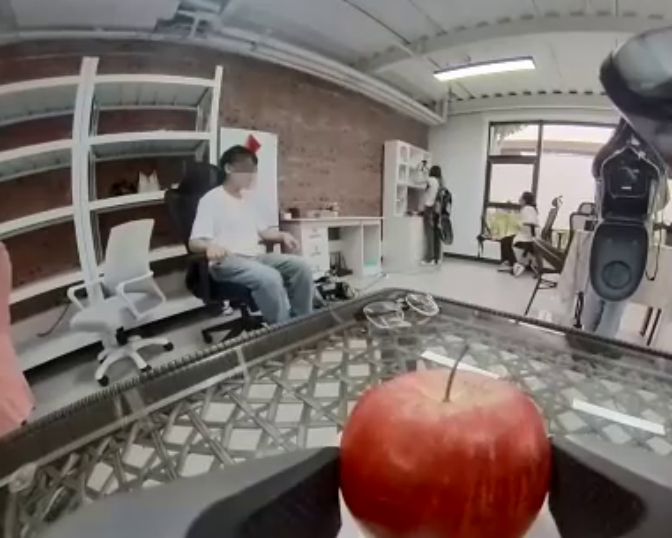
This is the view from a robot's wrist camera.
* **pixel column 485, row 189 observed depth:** 3.7 meters
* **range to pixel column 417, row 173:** 3.8 meters
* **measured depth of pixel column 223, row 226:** 1.5 meters
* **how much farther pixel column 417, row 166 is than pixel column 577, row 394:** 3.6 meters
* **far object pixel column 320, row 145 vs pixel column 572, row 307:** pixel column 320, row 145
